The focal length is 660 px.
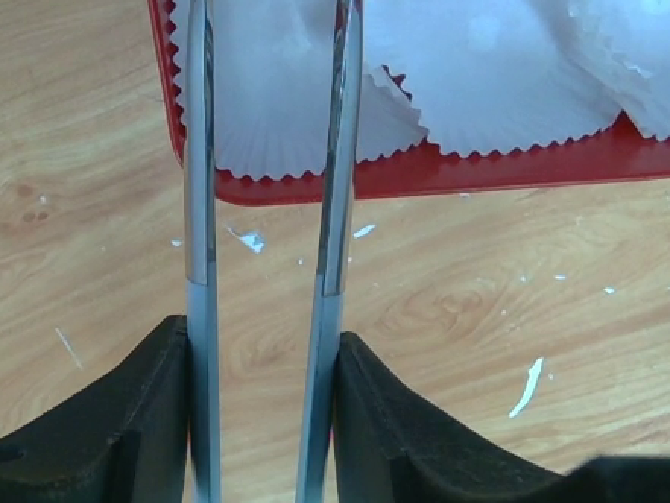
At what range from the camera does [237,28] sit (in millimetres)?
193

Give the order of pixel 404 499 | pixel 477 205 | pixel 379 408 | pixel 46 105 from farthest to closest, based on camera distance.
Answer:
pixel 477 205
pixel 46 105
pixel 379 408
pixel 404 499

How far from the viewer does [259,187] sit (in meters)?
0.181

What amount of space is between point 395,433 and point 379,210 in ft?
0.534

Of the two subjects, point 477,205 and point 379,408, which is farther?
point 477,205

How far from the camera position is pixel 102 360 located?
0.271 m

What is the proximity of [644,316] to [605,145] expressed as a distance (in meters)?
0.104

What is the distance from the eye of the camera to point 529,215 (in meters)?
0.249

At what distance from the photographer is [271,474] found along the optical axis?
0.311 metres

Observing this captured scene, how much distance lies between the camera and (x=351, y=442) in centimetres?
11.0

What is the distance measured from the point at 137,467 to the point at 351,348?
0.175ft

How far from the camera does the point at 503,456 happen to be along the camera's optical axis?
0.080 meters

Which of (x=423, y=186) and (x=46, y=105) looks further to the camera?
(x=46, y=105)

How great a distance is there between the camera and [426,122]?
19.1 cm

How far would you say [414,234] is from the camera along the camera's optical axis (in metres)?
0.250

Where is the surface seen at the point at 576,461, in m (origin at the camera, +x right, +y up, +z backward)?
(0.111, -0.098, -0.316)

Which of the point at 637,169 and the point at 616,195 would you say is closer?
the point at 637,169

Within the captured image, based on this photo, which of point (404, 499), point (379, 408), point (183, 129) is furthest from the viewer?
point (183, 129)

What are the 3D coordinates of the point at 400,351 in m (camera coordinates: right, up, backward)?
(0.026, -0.042, -0.278)

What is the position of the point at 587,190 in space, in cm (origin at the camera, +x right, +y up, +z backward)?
(9.0, 2.2, -24.6)

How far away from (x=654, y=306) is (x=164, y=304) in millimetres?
195

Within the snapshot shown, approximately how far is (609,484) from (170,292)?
23.4 cm

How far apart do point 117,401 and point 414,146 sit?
0.444 ft
